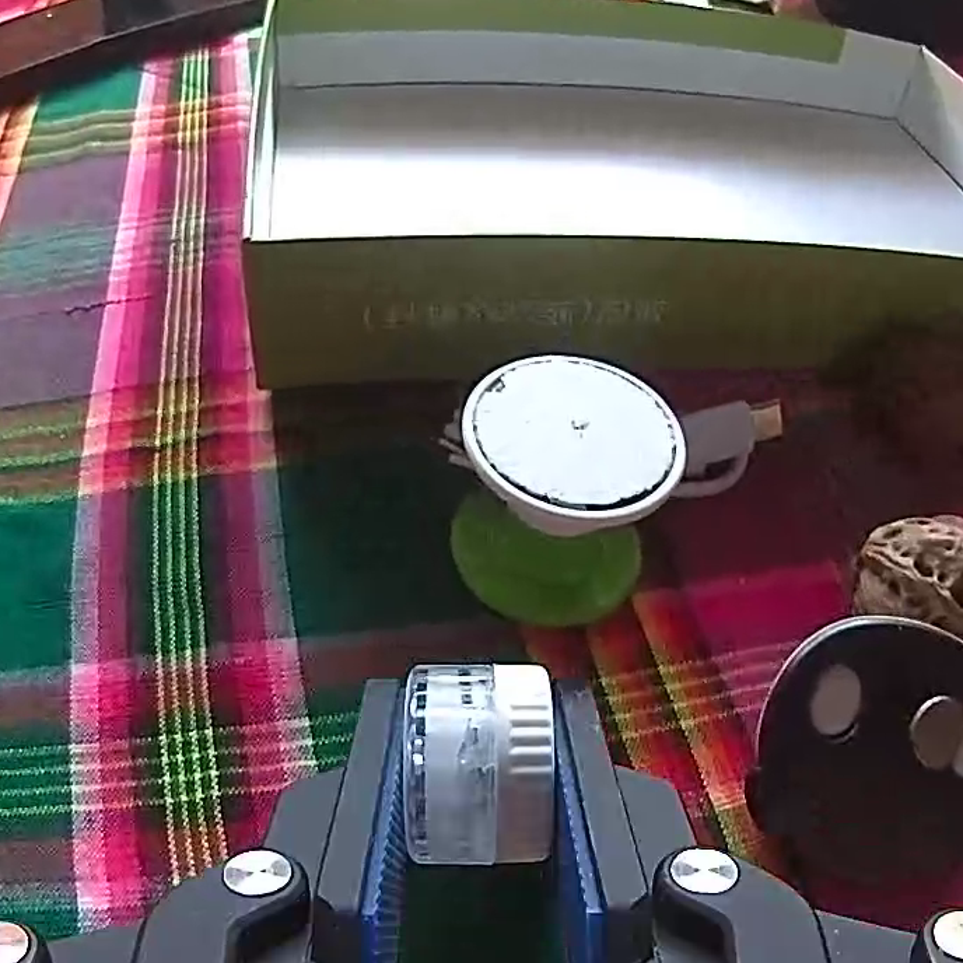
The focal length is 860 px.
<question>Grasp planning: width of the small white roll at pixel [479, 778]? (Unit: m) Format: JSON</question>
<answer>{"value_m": 0.019}</answer>
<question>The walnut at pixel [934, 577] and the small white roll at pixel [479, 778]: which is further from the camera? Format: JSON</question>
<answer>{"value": "walnut"}</answer>
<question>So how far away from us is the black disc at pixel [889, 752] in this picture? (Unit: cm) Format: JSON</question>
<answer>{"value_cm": 11.4}</answer>
